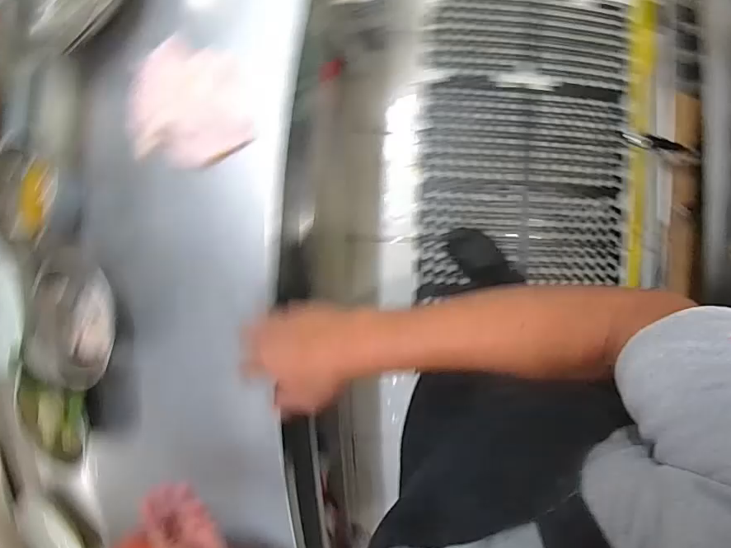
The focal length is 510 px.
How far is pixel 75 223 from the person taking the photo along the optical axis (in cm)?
60.4

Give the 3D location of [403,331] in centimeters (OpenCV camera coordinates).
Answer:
(2.9, 4.6, 40.8)

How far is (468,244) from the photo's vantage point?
135.2 centimetres

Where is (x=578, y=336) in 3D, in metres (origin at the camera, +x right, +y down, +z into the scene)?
(0.148, 0.047, 0.334)

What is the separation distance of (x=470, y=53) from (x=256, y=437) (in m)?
1.131

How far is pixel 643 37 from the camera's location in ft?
3.752

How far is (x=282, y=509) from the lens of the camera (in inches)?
25.43

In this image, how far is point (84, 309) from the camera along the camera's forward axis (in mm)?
613

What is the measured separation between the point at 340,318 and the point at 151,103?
0.374 m

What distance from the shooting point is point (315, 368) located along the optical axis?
43.4 cm

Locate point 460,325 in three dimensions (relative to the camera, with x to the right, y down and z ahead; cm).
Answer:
(7.2, 4.0, 38.6)

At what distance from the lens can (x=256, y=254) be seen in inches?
23.39

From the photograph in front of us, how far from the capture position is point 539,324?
0.352 m

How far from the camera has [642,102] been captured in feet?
3.831

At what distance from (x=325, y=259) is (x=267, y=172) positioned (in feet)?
1.747
